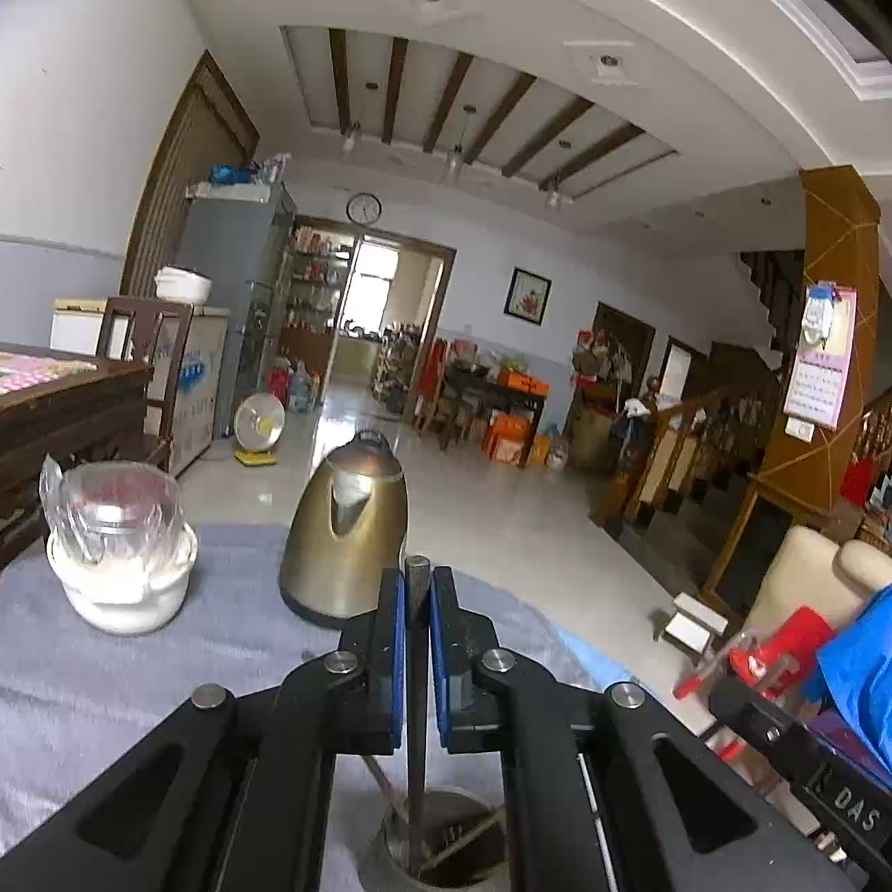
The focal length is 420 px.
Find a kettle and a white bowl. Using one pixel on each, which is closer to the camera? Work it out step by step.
Kettle: at (347, 534), depth ≈ 45.9 cm
White bowl: at (149, 615), depth ≈ 36.1 cm
Compare the depths: 36.1 < 45.9
Closer: white bowl
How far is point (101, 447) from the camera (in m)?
0.618
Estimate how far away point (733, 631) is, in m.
1.479
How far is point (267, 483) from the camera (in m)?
2.302
